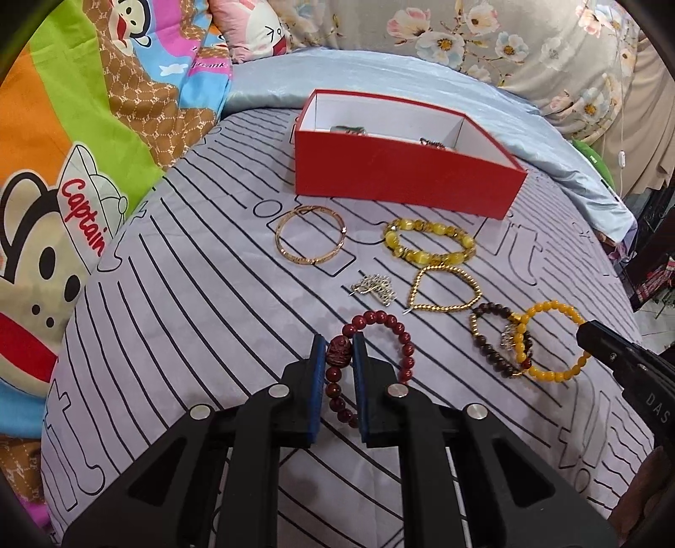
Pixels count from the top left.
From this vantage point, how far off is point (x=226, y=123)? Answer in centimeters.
34.5
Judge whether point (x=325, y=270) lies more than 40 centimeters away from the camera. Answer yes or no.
no
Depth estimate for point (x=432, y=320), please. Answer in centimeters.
16.9
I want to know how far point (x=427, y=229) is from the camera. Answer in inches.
8.6
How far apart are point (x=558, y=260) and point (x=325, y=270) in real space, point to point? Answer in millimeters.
268
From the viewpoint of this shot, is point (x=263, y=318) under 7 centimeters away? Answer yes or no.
no
